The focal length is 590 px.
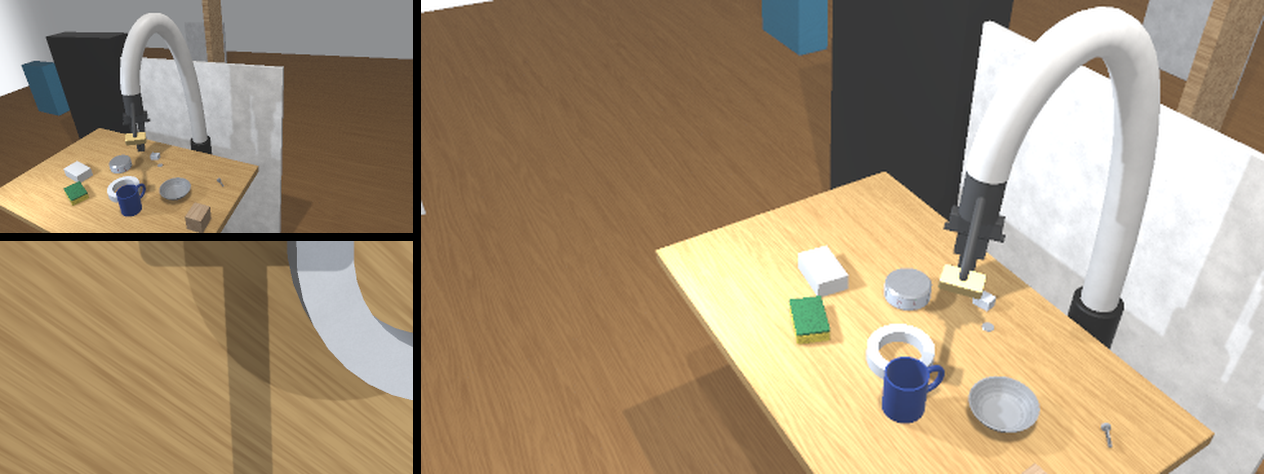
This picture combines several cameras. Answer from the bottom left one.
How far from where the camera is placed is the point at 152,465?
0.238 meters

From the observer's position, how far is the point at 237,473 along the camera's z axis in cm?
24.0

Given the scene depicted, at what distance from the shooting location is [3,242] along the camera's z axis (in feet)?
0.684

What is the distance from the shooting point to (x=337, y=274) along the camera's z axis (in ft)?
0.616

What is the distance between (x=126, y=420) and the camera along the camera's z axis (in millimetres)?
232

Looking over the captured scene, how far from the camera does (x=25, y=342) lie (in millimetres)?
221

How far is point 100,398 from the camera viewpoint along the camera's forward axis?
22.8cm
